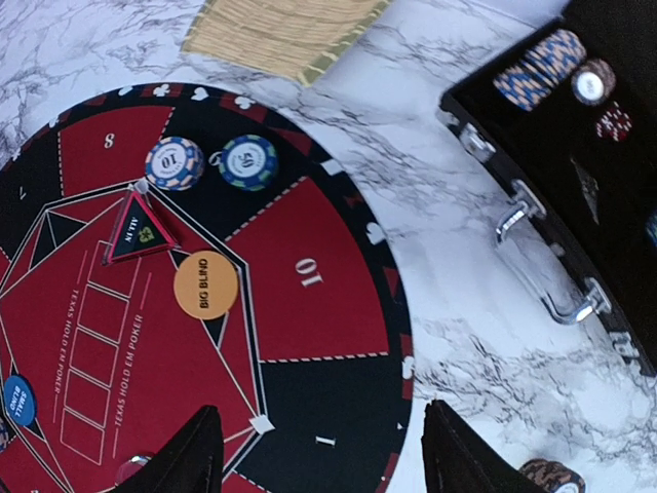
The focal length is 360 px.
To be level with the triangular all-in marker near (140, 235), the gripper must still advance 0.164 m.
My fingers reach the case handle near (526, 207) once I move 0.147 m to the right, 0.013 m up and 0.151 m forward.
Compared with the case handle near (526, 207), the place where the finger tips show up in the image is lower.
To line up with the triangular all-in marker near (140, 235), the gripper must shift left.
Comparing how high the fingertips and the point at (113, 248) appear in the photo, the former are lower.
